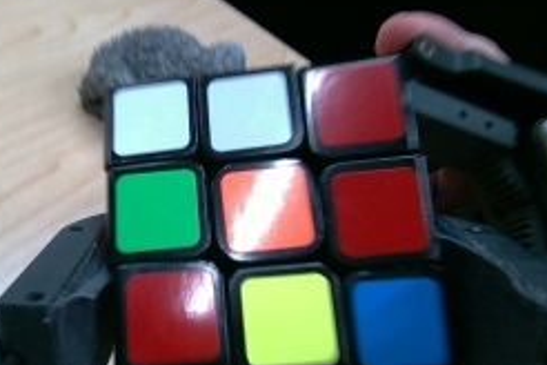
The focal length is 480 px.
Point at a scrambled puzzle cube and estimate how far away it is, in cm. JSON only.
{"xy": [274, 243], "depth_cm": 8.2}
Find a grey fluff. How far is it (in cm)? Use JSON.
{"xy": [150, 54], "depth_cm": 26.6}
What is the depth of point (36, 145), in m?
0.234
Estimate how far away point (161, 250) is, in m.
0.083
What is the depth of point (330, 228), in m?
0.081
